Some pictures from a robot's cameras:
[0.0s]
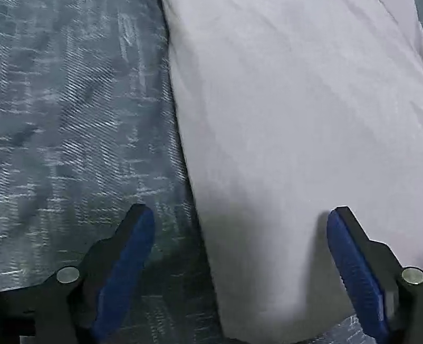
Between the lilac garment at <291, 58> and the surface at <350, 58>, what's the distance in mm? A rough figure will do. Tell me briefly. 44 millimeters
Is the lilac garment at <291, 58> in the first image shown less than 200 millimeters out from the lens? Yes
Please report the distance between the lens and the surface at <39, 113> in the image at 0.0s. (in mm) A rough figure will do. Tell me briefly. The surface at <39, 113> in the image at 0.0s sits about 134 millimeters away.
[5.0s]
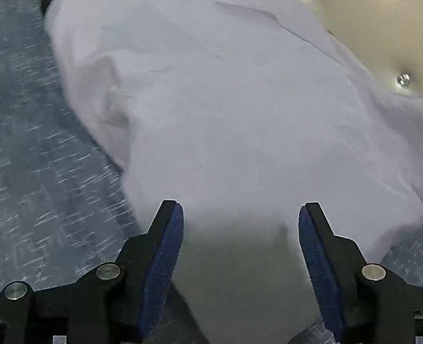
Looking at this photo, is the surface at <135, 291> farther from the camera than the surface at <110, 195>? No
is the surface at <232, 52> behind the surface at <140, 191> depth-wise Yes
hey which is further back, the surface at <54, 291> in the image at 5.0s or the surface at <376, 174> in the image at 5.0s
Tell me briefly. It's the surface at <376, 174> in the image at 5.0s.
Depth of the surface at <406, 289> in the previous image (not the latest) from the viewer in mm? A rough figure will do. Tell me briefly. About 69 millimeters from the camera.
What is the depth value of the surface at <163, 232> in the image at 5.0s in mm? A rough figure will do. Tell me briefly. 100 millimeters.
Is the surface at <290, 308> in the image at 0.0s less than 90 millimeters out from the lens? No
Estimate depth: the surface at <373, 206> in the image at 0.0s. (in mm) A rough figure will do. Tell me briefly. Roughly 140 millimeters.
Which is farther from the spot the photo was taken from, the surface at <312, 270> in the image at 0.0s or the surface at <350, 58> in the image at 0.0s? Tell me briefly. The surface at <350, 58> in the image at 0.0s sits farther back.
